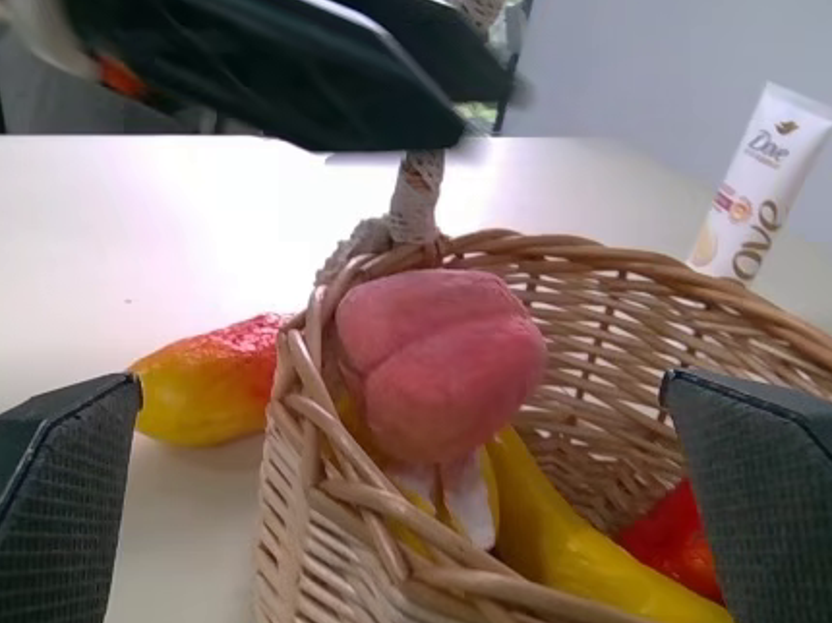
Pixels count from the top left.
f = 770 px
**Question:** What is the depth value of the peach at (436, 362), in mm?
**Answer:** 233mm

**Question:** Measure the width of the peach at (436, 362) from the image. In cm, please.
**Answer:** 6.5cm

